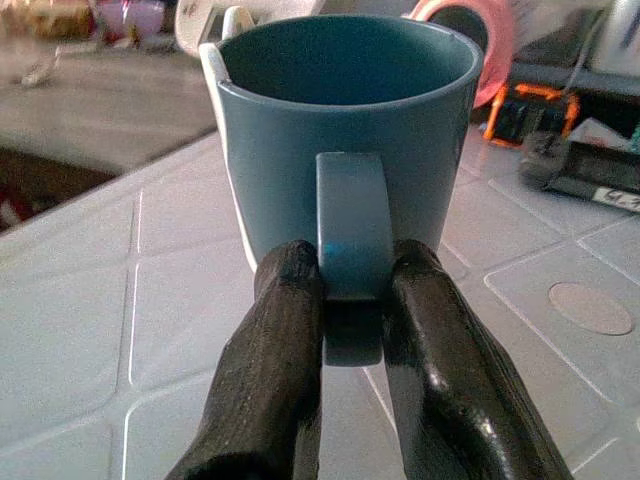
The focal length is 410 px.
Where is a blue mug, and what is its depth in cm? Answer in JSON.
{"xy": [343, 110], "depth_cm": 8.7}
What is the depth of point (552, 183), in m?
0.378
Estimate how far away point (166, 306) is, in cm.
22.8
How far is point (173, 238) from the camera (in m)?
0.287
